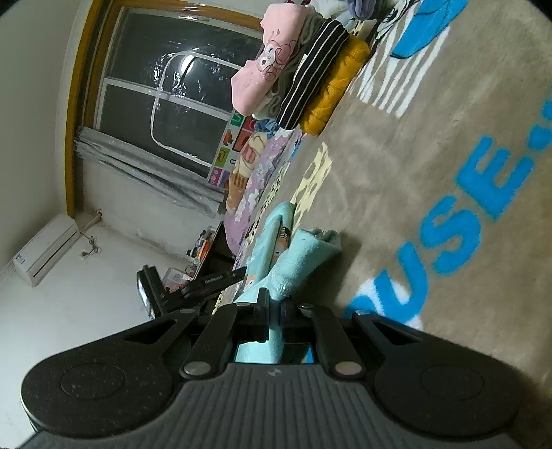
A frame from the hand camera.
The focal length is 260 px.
[request] How far back from the lens is the spot at pixel (322, 133)? Roughly is fine.
[reply] 15 inches
[request] What's the z-distance of the spot at pixel (204, 36) from the camera? Roughly is fine.
[reply] 54 inches
[request] distance from camera to the spot at pixel (315, 54)? Roughly is fine.
[reply] 12 inches
[request] For the spot at pixel (478, 187) and the spot at pixel (381, 41), which is farther from the camera?
[reply] The spot at pixel (381, 41)
[request] The spot at pixel (478, 187) from the spot at pixel (322, 133), distance? Roughly is fine.
[reply] 14 inches
[request] What depth would a depth sensor at the camera report for the spot at pixel (429, 223)? Roughly is fine.
[reply] 3 inches
